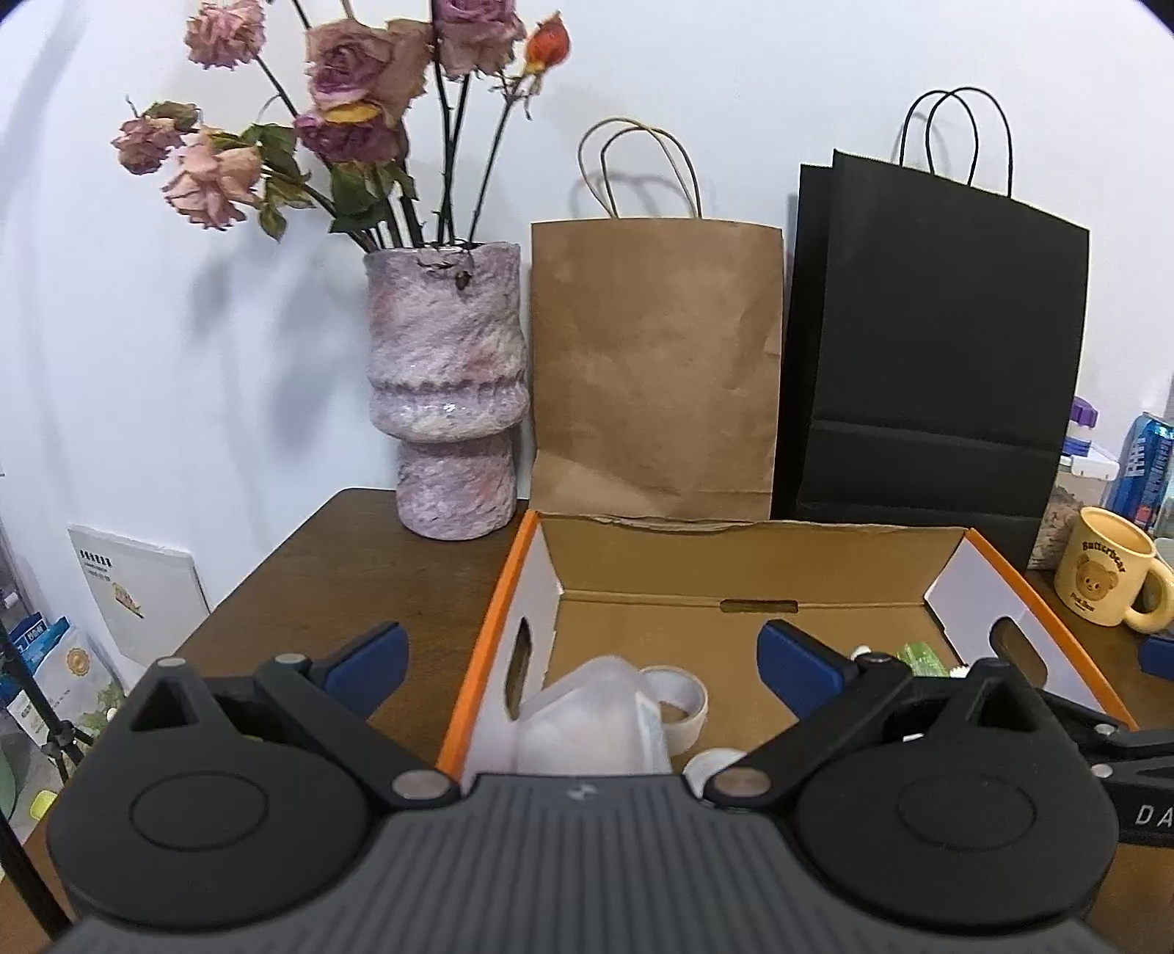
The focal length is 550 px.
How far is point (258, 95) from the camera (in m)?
0.403
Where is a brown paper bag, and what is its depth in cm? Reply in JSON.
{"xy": [658, 319], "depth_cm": 41.2}
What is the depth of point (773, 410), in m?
0.421
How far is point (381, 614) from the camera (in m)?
0.364
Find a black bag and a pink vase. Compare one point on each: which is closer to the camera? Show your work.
Black bag: at (935, 319), depth: about 33.0 cm
Pink vase: at (446, 369), depth: about 38.2 cm
Comparison: 33.0 < 38.2
Answer: black bag
